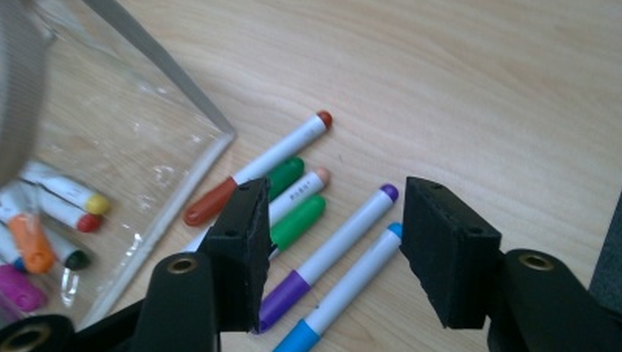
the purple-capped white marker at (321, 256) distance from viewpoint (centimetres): 22
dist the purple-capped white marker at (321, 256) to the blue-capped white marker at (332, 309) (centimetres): 3
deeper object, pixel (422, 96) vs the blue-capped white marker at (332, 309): pixel (422, 96)
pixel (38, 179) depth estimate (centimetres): 27
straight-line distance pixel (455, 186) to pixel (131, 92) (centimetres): 29
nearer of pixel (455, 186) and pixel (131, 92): pixel (455, 186)
